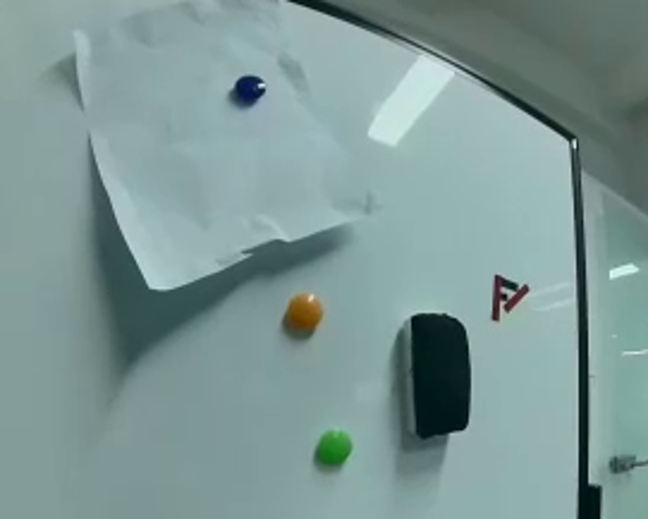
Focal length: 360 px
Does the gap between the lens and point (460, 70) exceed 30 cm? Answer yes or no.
Yes
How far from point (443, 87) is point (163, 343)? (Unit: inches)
17 in
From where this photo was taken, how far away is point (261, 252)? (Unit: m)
0.34 m
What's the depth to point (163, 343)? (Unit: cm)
30 cm
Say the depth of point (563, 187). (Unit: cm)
48 cm
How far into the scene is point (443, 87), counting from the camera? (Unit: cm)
47 cm
